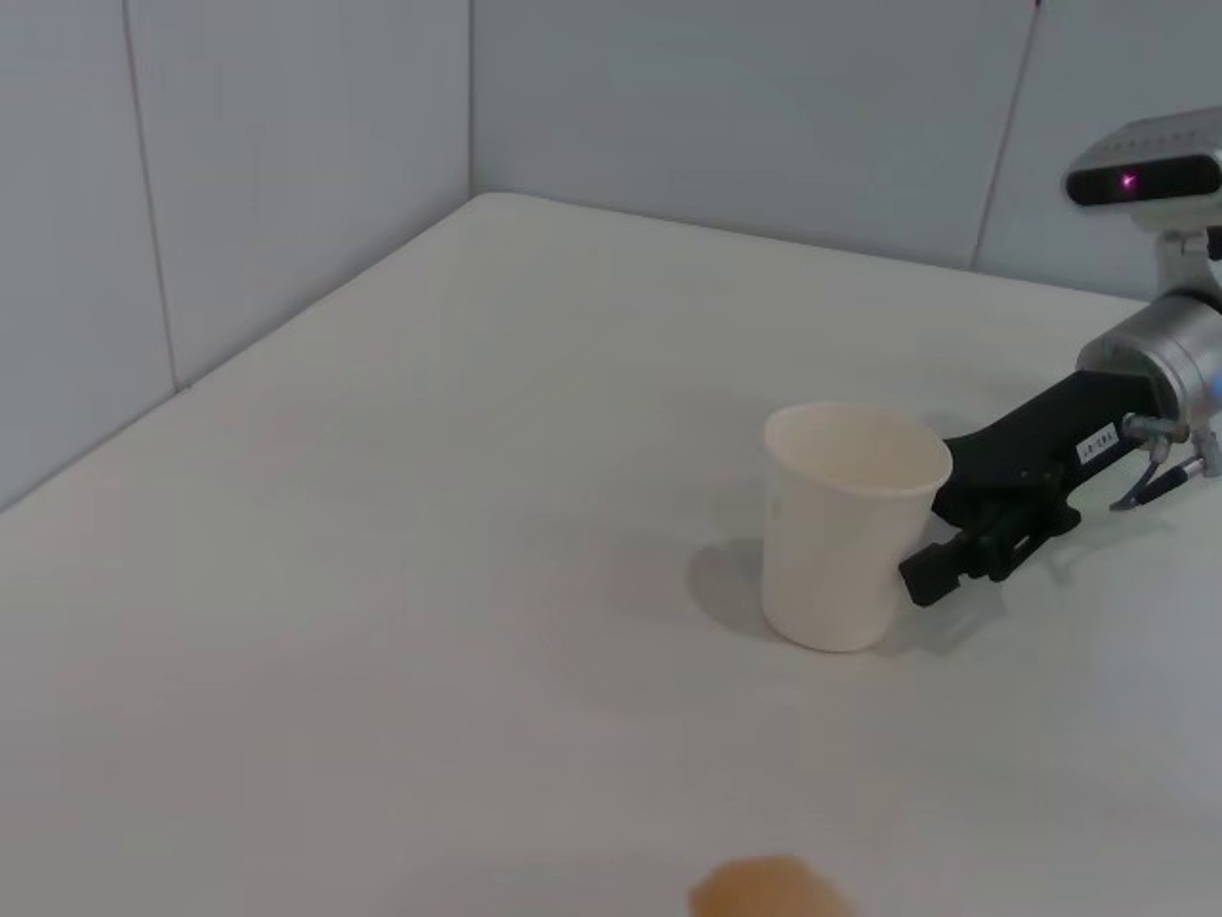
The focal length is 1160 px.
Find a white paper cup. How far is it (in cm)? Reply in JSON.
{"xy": [852, 524], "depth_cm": 43.7}
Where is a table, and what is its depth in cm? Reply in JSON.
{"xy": [384, 629], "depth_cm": 46.8}
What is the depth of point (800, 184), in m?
0.889
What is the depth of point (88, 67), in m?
0.510
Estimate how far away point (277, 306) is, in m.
0.701
